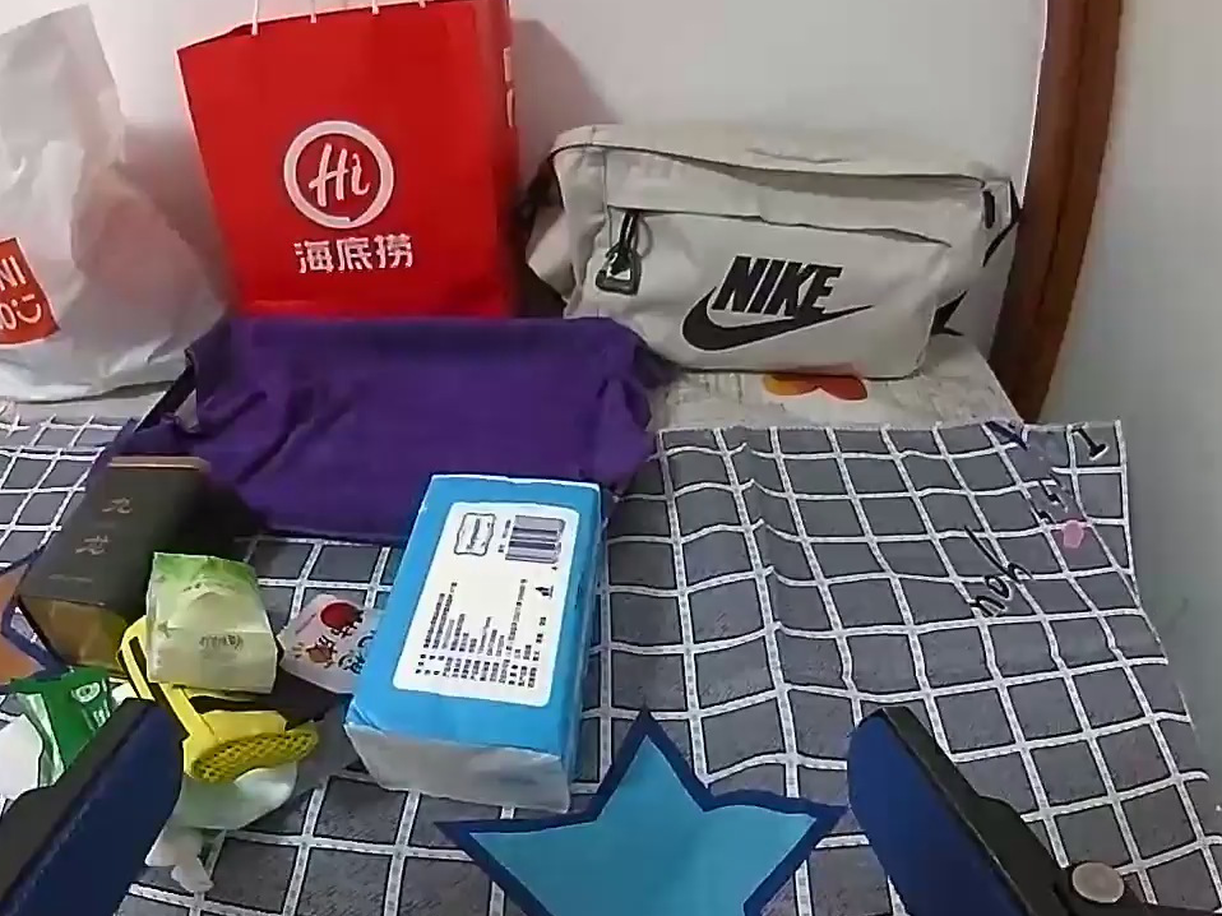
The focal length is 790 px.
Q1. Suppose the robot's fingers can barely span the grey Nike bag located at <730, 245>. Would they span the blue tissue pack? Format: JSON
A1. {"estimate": "yes"}

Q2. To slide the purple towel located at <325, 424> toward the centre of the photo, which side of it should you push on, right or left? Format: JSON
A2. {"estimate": "left"}

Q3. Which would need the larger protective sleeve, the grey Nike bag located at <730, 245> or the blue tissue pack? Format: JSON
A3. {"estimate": "the grey Nike bag"}

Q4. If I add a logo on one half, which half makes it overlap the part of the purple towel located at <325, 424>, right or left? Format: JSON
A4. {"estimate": "left"}

